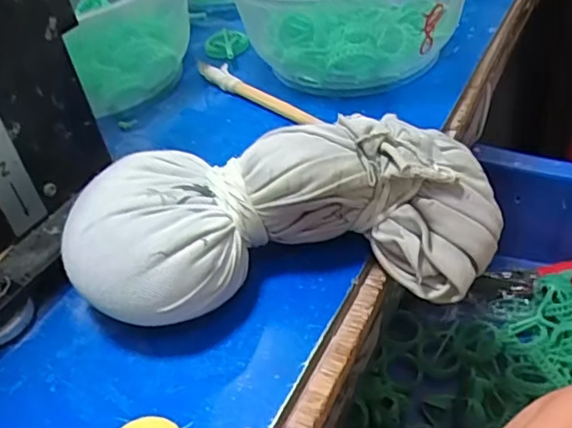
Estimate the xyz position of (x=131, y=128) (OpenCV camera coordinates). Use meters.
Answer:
(-0.075, -0.042, 0.284)

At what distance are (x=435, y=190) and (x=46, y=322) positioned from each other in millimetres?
138

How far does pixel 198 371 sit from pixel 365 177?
7.8 centimetres

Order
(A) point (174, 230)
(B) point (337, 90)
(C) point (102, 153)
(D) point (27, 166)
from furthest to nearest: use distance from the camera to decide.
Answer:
(B) point (337, 90) → (C) point (102, 153) → (D) point (27, 166) → (A) point (174, 230)

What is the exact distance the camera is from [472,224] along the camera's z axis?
0.187 metres

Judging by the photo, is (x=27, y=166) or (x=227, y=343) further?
(x=27, y=166)

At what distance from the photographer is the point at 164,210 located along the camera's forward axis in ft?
0.576

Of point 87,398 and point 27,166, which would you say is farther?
point 27,166

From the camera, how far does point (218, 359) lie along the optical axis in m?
0.178

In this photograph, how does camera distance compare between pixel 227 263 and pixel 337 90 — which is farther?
pixel 337 90

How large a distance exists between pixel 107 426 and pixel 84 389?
1.7 centimetres

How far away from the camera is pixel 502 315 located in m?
0.331

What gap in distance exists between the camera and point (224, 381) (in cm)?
17.2

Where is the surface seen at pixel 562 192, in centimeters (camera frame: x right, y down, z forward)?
(15.7, -1.2, 33.0)

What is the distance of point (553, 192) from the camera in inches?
13.08

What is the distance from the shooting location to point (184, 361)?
7.03 inches

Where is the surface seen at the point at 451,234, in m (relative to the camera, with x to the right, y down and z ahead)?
(0.053, 0.006, 0.186)

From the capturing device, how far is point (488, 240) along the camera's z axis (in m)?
0.189

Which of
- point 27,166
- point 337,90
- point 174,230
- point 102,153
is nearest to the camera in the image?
point 174,230

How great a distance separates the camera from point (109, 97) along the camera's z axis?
285 millimetres

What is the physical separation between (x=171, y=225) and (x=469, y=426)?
7.86 inches

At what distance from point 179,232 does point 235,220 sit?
0.82 inches

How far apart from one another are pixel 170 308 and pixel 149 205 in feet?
0.105
